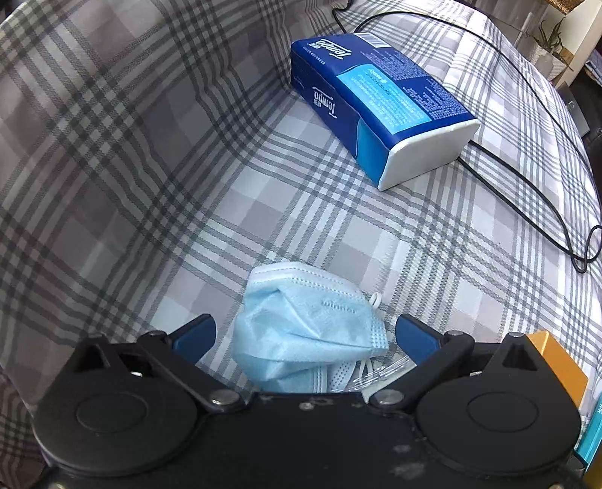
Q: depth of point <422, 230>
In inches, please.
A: Roughly 8.2in.
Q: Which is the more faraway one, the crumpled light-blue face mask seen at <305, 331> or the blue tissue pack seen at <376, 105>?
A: Probably the blue tissue pack.
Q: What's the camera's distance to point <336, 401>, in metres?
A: Looks like 0.061m.
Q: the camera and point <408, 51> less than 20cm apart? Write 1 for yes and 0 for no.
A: 0
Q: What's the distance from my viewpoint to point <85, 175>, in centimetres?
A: Somewhere near 11.9cm.
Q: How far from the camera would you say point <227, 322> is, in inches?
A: That's 7.1in.
